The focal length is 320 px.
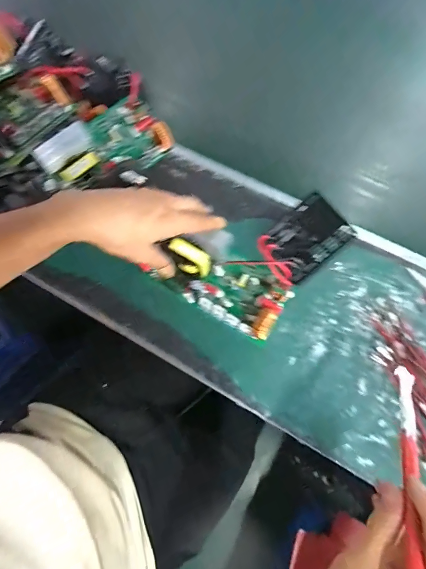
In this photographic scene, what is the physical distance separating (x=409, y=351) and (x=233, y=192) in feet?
1.02

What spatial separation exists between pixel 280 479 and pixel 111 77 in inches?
45.85

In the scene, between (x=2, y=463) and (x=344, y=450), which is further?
(x=344, y=450)

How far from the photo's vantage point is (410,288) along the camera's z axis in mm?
424

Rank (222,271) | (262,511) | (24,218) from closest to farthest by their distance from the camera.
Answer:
(24,218), (222,271), (262,511)

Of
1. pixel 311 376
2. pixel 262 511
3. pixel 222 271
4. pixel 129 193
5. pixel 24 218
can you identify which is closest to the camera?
pixel 24 218

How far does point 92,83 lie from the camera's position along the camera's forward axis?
1.640 feet

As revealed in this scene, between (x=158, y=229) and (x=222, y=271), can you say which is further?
(x=222, y=271)

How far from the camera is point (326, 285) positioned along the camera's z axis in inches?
16.94

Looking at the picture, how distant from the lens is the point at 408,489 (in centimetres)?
23.3

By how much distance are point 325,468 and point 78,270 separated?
97.7 centimetres

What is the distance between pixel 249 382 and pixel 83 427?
26.1 centimetres

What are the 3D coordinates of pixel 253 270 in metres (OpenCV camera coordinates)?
(0.053, -0.018, 0.431)

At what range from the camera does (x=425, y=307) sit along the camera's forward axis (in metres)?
0.41

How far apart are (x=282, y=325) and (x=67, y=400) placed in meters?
0.37

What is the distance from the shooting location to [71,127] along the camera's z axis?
422mm

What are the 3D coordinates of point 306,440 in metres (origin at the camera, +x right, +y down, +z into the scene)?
(0.107, 0.178, 0.371)

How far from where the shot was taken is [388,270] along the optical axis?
0.43 metres

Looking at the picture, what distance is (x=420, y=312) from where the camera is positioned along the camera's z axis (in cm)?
41.4

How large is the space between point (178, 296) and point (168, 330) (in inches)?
1.85

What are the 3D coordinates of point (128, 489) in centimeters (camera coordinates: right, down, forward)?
(-11.7, 28.3, 44.9)

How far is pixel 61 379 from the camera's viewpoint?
53.2 centimetres

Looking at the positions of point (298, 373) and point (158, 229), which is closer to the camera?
point (158, 229)
